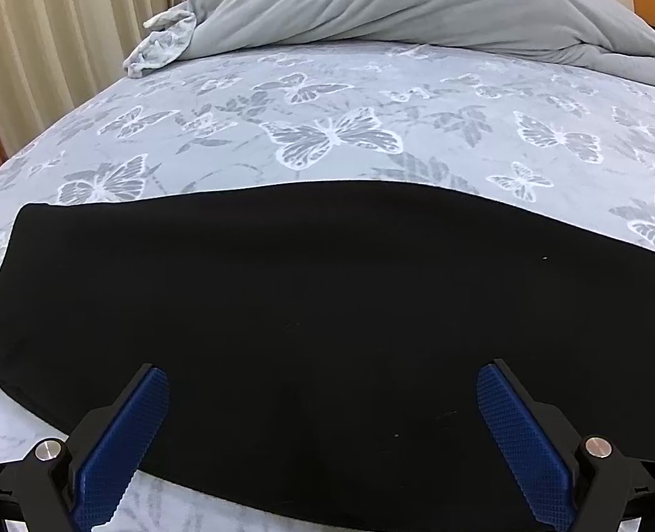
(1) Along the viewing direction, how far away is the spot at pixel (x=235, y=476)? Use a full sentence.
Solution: Measured from the camera, the spot at pixel (x=235, y=476) is 6.1in away.
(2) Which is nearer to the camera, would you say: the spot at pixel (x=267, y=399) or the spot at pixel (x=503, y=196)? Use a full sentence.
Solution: When the spot at pixel (x=267, y=399) and the spot at pixel (x=503, y=196) are compared by distance to the camera, the closer is the spot at pixel (x=267, y=399).
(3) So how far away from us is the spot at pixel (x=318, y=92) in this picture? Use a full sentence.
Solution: From the viewpoint of this photo, the spot at pixel (x=318, y=92) is 20.6in away.
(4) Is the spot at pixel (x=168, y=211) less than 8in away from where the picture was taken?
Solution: nope
